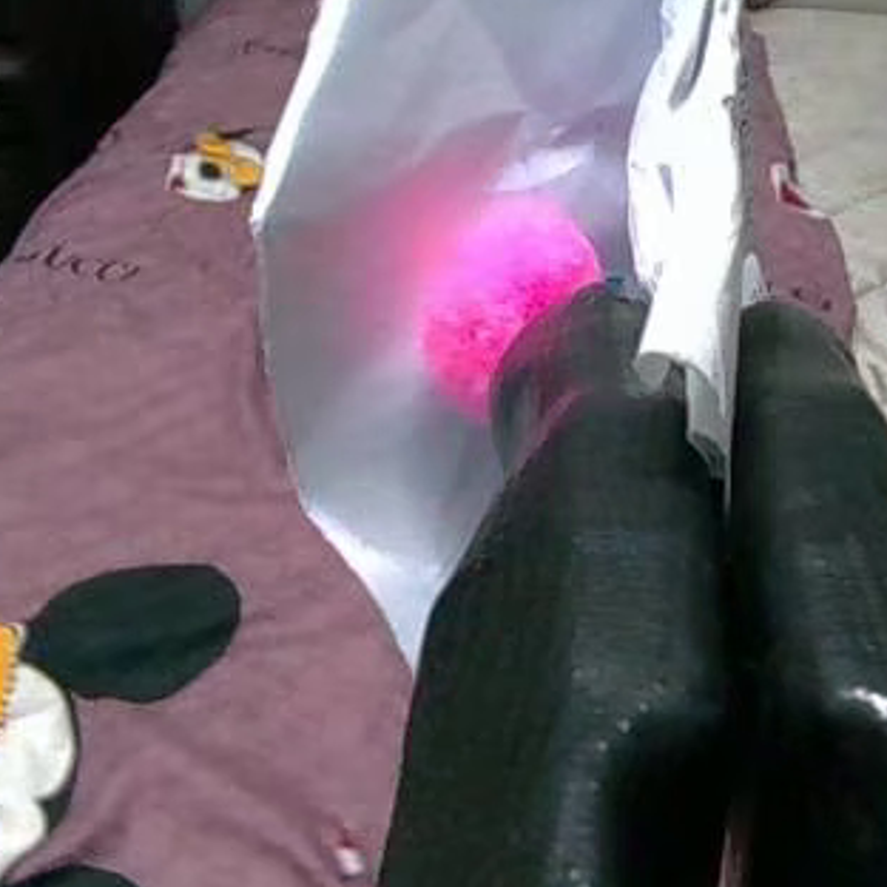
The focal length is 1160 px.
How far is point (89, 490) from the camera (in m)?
0.638
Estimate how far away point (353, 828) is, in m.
0.428
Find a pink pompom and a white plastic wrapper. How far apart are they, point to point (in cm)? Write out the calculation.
Pink pompom: pixel (521, 260), depth: about 12.5 cm
White plastic wrapper: pixel (533, 41), depth: about 12.1 cm
Difference across the image: about 2.3 cm
Depth difference = 12.5 - 12.1 = 0.4 cm
Straight-line distance = sqrt(difference across the image^2 + depth difference^2) = sqrt(2.3^2 + 0.4^2) = 2.3 cm
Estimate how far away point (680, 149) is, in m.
0.090
